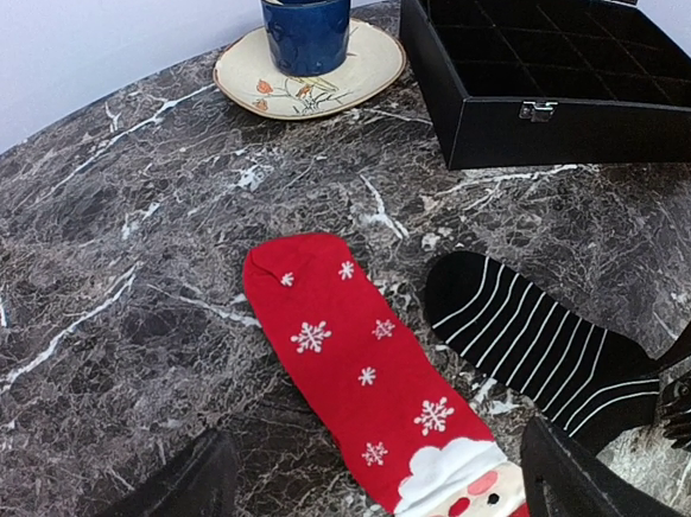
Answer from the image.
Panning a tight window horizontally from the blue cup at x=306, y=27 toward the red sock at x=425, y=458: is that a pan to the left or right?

right

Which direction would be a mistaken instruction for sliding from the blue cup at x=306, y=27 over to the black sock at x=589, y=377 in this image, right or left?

left

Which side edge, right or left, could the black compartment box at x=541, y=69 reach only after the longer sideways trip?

left

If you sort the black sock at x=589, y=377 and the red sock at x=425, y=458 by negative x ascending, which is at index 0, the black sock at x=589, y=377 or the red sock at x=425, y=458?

the black sock

